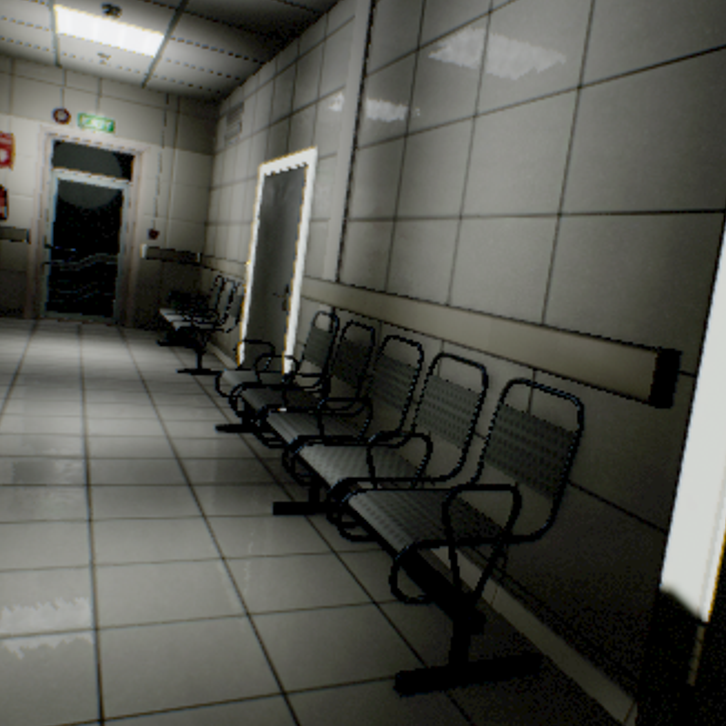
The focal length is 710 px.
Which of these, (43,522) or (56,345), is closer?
(43,522)

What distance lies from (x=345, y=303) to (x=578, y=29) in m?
2.46

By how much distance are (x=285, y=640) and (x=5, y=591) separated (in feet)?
3.32

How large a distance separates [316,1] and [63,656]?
495 centimetres

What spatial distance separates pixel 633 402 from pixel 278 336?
4342 millimetres

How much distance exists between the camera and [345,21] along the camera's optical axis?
5.36 m

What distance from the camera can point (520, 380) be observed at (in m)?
2.78

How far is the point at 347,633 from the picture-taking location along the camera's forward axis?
2.59 m

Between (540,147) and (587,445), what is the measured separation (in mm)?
1250

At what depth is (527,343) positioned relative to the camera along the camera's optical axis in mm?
2770

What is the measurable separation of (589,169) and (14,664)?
97.8 inches

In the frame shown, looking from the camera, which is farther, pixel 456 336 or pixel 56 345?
pixel 56 345

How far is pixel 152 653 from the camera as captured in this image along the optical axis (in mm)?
2364

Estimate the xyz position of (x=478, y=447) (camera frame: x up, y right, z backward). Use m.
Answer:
(-0.38, 0.53, -3.15)

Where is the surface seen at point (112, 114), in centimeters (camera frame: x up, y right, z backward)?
(336, -330, -1002)

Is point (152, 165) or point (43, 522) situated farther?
point (152, 165)

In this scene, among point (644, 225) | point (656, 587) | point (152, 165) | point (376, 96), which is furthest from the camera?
point (152, 165)

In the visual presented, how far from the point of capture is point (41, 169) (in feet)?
32.3

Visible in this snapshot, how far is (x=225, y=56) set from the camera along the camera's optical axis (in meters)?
7.66

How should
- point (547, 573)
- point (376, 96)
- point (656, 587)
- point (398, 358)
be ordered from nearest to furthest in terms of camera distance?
point (656, 587)
point (547, 573)
point (398, 358)
point (376, 96)

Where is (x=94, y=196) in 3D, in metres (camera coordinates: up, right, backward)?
(2.30, -3.61, -10.26)

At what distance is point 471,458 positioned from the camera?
3.19 m

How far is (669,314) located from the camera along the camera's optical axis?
2.13 m
